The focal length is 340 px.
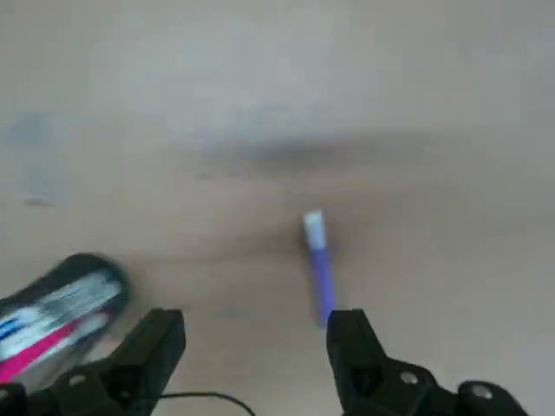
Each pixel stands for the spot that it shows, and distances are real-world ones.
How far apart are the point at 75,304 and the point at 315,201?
238 mm

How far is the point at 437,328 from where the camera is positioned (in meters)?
0.363

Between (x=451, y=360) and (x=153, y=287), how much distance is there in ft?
1.107

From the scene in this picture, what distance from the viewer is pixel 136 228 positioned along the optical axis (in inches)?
13.12

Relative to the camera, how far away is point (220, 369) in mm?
379

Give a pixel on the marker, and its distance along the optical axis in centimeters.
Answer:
[317,267], 34.3 centimeters

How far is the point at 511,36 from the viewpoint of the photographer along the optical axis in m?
0.283

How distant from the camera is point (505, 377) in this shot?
1.248ft

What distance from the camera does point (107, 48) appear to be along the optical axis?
289 millimetres

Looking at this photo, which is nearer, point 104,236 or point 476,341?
point 104,236

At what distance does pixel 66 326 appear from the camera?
290mm

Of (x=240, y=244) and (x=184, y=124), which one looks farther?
(x=240, y=244)

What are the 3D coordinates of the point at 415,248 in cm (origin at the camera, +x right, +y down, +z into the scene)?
(13.7, 3.7, 33.7)

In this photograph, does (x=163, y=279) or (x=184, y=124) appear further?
(x=163, y=279)

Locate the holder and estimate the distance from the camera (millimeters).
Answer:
(60,312), 288 millimeters

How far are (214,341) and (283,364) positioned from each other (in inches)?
3.21

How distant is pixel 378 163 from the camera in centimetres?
31.4

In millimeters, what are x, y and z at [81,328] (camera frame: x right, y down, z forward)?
(-183, 107, 306)

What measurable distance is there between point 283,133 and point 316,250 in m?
0.119
